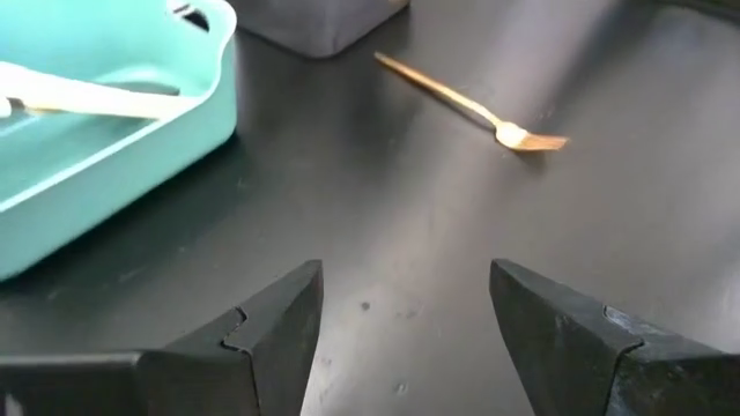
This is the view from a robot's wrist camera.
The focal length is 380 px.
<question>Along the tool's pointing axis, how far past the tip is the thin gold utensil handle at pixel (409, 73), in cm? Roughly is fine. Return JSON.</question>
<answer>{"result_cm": 26}</answer>
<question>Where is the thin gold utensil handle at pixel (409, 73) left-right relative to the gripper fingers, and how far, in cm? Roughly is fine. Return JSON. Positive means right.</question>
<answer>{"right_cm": 2}</answer>
